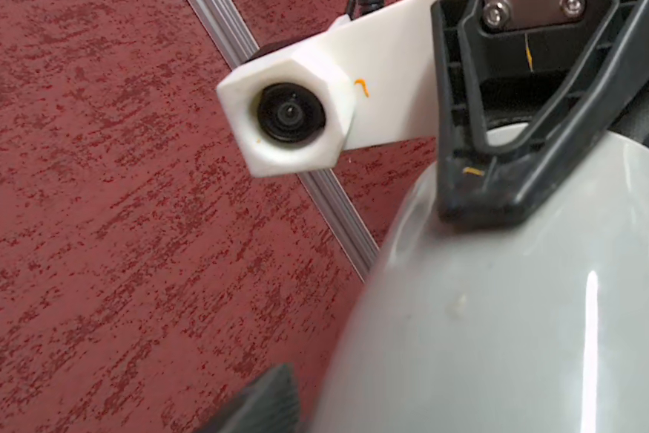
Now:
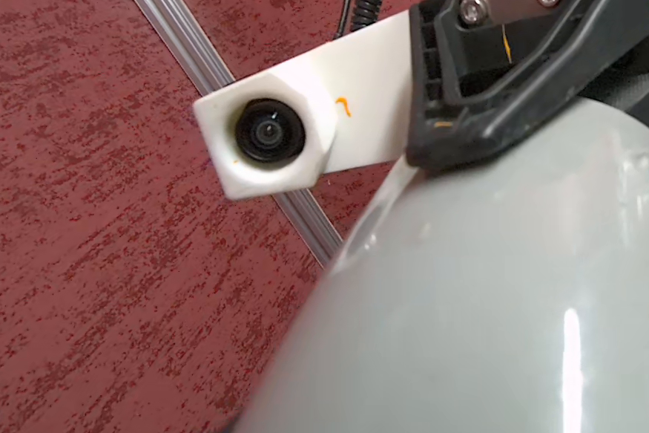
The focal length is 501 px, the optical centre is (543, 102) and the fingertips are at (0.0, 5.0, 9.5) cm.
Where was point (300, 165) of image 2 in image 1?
[320, 147]
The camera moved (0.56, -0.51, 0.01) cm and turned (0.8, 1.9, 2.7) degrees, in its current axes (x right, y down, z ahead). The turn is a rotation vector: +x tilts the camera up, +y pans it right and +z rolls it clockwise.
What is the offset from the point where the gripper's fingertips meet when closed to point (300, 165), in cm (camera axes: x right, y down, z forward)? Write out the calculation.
In image 1: (320, 147)
Lens distortion: small
Without the rotation = (320, 147) rotated by (-0.8, -1.9, -2.7) degrees = (302, 166)
Shift in x = 302 - 300 = 2 px, too small to triangulate
Estimated depth ≈ 15.6 cm
Right of the camera ≈ -7.6 cm
Down from the camera ≈ 1.8 cm
Offset = (right, down, depth) - fingertips = (-7.6, 1.8, 15.6) - (0.0, 5.0, 9.5) = (-7.6, -3.2, 6.1) cm
If I closed now, would that point be between the fingertips? no
